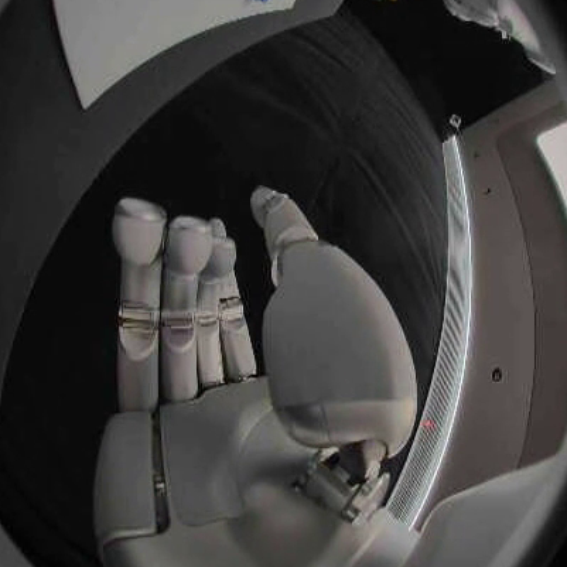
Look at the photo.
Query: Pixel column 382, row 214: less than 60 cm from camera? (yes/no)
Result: no
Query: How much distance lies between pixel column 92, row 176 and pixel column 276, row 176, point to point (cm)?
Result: That's roughly 64 cm.
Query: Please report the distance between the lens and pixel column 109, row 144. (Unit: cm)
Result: That's 12 cm.
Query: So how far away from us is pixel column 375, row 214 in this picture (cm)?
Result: Close to 98 cm.
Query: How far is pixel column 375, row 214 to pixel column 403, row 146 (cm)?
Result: 90 cm
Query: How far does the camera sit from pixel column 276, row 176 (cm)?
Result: The camera is 69 cm from pixel column 276, row 176.
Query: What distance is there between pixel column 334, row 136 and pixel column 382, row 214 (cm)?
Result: Around 44 cm.
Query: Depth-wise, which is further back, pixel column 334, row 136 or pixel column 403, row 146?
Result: Looks like pixel column 403, row 146.
